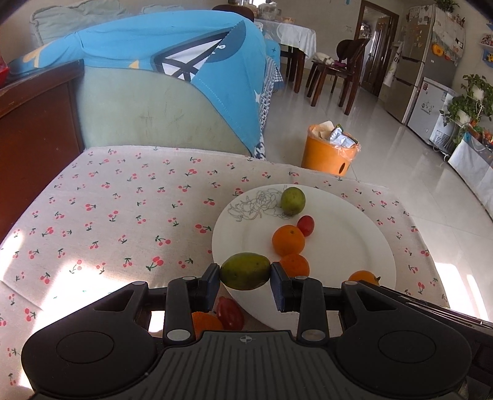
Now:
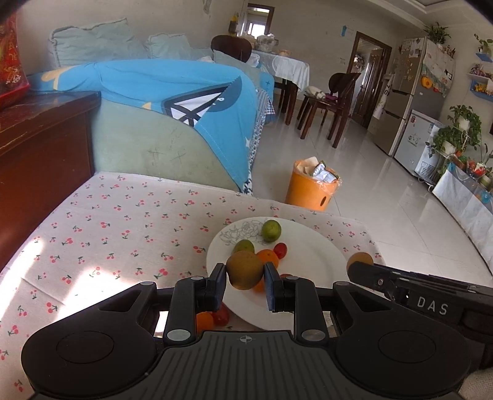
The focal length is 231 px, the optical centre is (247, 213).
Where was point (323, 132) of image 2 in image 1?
[333, 100]
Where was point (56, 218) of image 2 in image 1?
[37, 206]
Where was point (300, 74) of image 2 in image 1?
[306, 41]
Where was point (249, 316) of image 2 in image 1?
[271, 317]
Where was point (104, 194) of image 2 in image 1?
[92, 172]
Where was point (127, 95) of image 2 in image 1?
[111, 57]
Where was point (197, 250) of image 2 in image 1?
[201, 229]
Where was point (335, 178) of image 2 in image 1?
[354, 143]
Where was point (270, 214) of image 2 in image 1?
[289, 181]
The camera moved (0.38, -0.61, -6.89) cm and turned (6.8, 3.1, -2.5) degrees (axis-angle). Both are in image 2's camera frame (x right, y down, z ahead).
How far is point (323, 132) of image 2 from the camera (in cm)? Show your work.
Match in image 1: (333, 100)
Lens distortion: too large to triangulate
Estimated depth ≈ 249.2 cm
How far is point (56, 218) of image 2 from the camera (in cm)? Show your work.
Match in image 1: (37, 206)
Lens distortion: too large to triangulate
Estimated depth ≈ 27.2 cm
